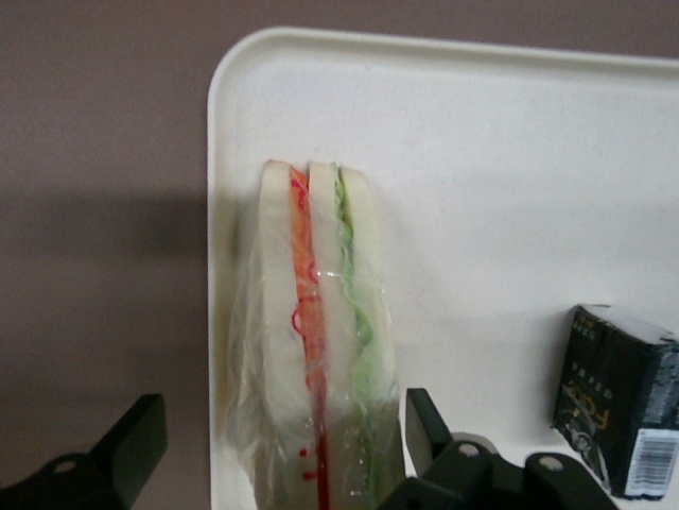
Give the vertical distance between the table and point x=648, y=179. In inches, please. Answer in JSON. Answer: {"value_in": 0.0}
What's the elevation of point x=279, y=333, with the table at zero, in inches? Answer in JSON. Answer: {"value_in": 2.9}
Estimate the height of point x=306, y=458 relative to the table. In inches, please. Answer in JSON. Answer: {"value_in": 3.6}
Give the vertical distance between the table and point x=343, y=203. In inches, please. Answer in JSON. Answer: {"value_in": 1.0}
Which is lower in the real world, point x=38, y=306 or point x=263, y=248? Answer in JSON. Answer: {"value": "point x=38, y=306"}
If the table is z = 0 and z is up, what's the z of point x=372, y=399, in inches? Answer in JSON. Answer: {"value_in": 3.2}
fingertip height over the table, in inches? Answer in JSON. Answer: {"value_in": 2.3}
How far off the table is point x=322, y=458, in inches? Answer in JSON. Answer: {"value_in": 3.5}
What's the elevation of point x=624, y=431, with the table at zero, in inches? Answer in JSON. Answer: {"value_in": 2.1}
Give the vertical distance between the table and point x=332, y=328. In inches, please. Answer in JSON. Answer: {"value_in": 2.8}
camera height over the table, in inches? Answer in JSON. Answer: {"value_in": 8.3}
